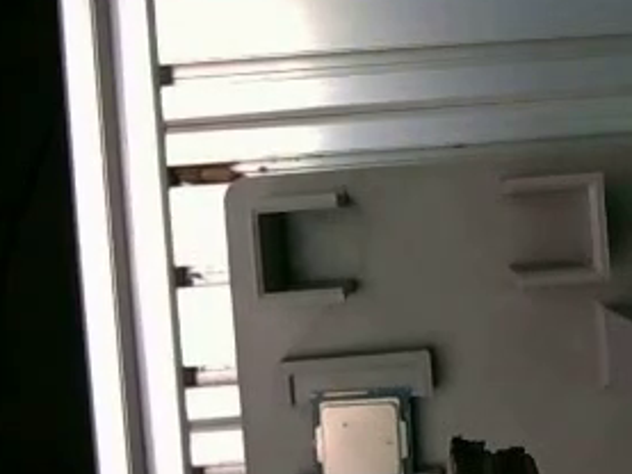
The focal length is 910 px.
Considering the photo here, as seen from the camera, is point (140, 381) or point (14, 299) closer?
point (140, 381)

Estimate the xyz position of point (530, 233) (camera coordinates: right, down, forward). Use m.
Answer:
(0.084, -0.001, 0.346)

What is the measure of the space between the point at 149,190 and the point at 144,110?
0.104ft

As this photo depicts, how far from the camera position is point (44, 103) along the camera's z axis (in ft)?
4.038

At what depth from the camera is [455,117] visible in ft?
1.166

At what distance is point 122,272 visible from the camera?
0.375 metres

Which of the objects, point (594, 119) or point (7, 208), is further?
point (7, 208)

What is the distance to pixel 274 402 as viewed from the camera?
35.9 centimetres

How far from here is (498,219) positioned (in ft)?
1.141

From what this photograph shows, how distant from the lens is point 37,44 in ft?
4.029

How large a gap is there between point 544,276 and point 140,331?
0.164 m

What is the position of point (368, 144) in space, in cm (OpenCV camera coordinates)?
(2.1, -3.7, 36.0)

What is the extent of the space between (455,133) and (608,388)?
11.8cm

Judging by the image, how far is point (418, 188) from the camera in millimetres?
352

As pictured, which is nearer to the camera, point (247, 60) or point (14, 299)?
point (247, 60)

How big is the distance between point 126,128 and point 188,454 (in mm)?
132

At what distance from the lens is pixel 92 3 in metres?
0.368

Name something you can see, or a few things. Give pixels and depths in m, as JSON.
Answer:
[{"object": "grey tray", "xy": [482, 324], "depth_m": 0.351}]
